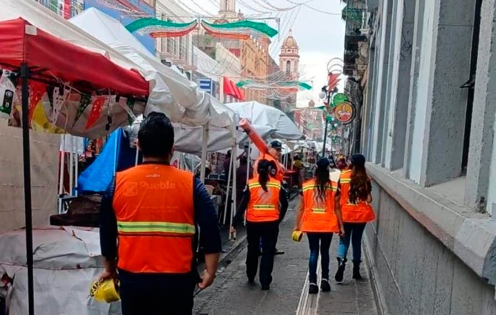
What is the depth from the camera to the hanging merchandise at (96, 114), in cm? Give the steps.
Opposite edges: (101, 96), (89, 128)
Physical size parallel to the image plane ≈ 41.1 cm
Size in pixels = sqrt((101 - 89)^2 + (128 - 96)^2) = 34 px
Focal length ≈ 580 px
Depth = focal length * physical size / size in pixels = 580 * 41.1 / 34 = 701.1 cm
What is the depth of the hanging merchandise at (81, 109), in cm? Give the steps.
Opposite edges: (82, 94), (72, 127)
Physical size parallel to the image plane ≈ 39.6 cm
Size in pixels = sqrt((82 - 72)^2 + (127 - 94)^2) = 34 px
Depth = focal length * physical size / size in pixels = 580 * 39.6 / 34 = 675.5 cm
